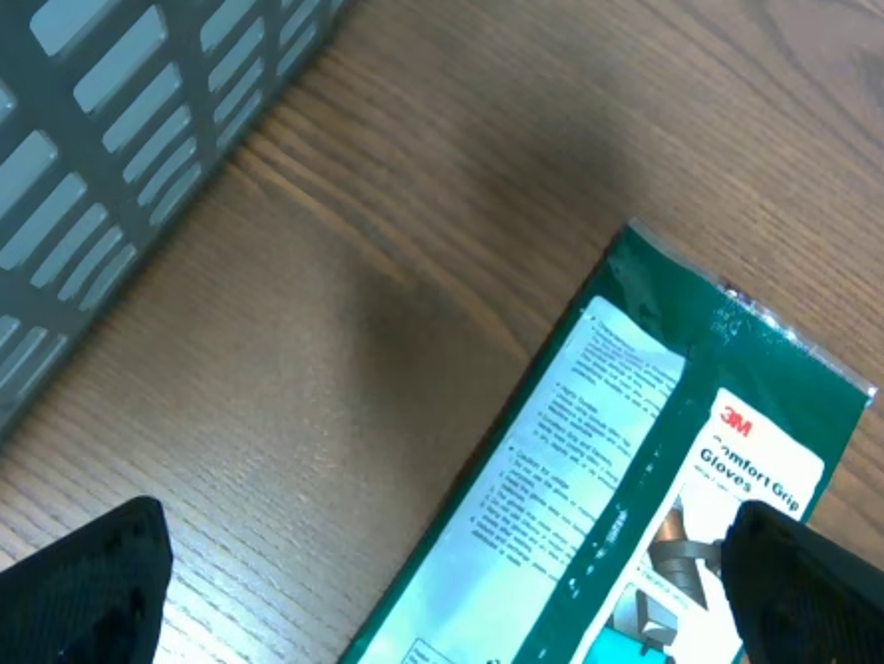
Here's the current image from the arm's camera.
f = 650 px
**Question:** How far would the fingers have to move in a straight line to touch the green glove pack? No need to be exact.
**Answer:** 21 centimetres

